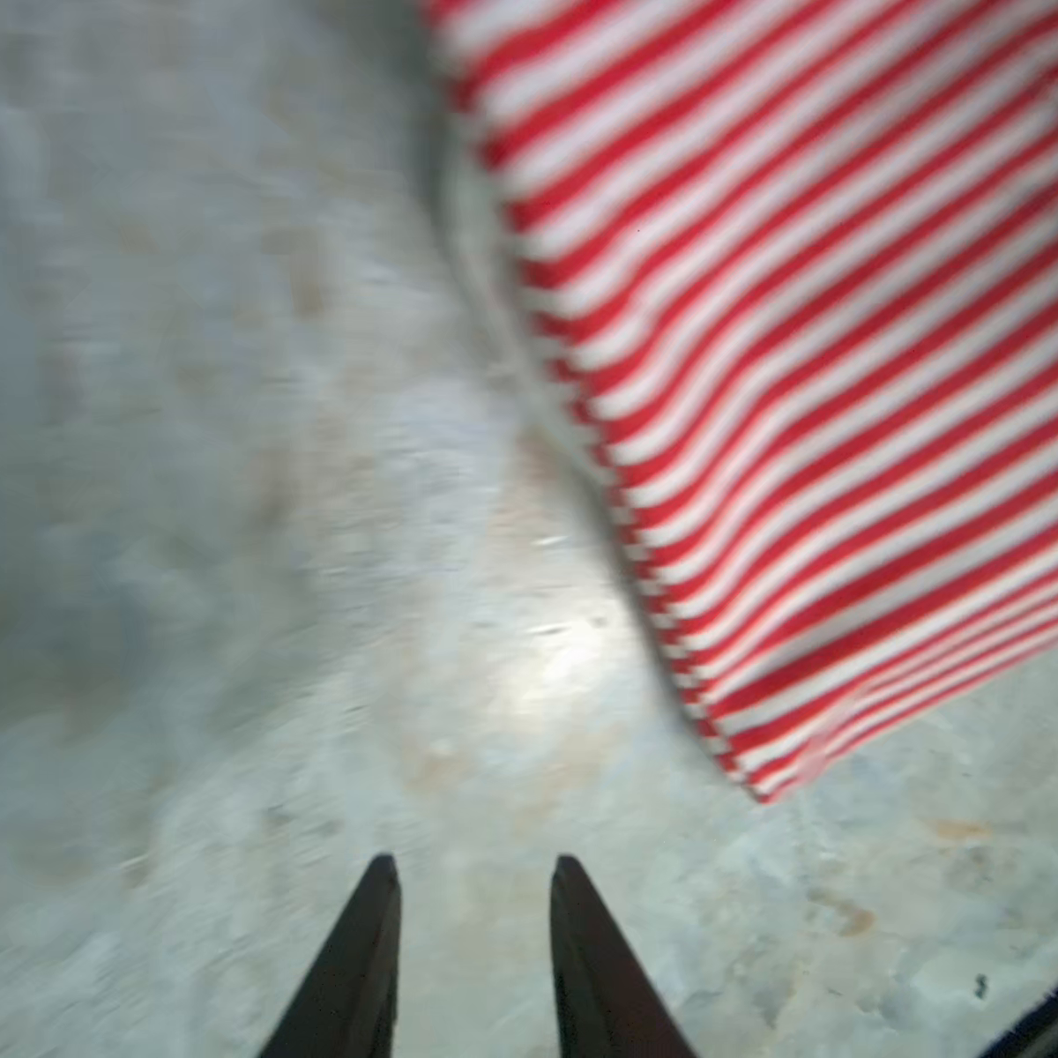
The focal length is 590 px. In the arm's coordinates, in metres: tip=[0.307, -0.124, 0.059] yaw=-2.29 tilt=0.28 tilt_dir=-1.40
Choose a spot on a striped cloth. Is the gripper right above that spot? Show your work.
Striped cloth: at (924, 255)
Going straight down, the gripper lands at: (440, 699)
Gap right in the image ≈ 0.100 m
Gap up in the image ≈ 0.094 m
Image right, in the arm's axes = (cos(yaw), sin(yaw)) = (cos(-2.29), sin(-2.29)) = (-0.659, -0.752)
Image up, in the arm's axes = (-sin(yaw), cos(yaw)) = (0.752, -0.659)
Move = gap right * image right + gap up * image up = 0.100 * (-0.659, -0.752) + 0.094 * (0.752, -0.659) = (0.005, -0.137) m
New position = tip + move = (0.307, -0.124) + (0.005, -0.137) = (0.312, -0.261) m
Distance to move = sqrt(0.005^2 + (-0.137)^2) = 0.137 m
Lined up (within 0.02 m)? 0.137 >= 0.02, so no
